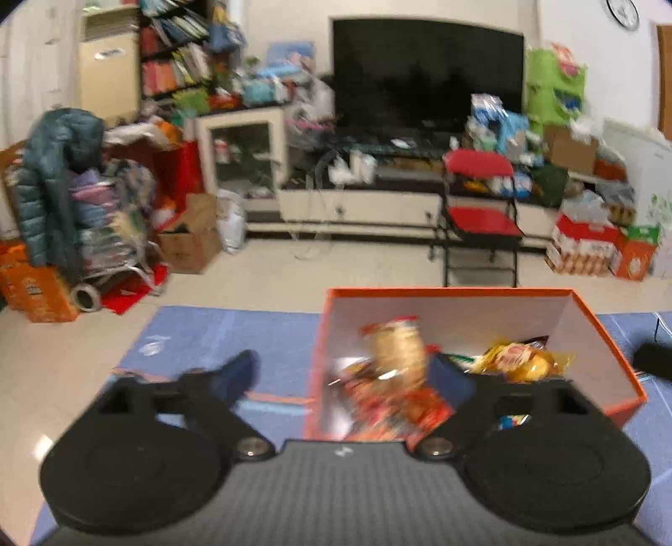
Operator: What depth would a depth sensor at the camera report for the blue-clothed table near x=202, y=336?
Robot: around 39.5cm
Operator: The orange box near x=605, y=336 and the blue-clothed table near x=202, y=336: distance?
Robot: around 49.0cm
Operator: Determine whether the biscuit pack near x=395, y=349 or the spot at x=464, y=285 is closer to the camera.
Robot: the biscuit pack near x=395, y=349
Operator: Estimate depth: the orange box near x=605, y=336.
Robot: around 23.4cm
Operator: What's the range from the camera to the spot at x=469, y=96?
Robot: around 131.0cm
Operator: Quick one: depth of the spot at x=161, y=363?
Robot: around 34.8cm
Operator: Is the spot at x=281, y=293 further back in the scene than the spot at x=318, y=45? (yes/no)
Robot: no
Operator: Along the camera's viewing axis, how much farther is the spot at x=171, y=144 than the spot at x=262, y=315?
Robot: around 83.9cm
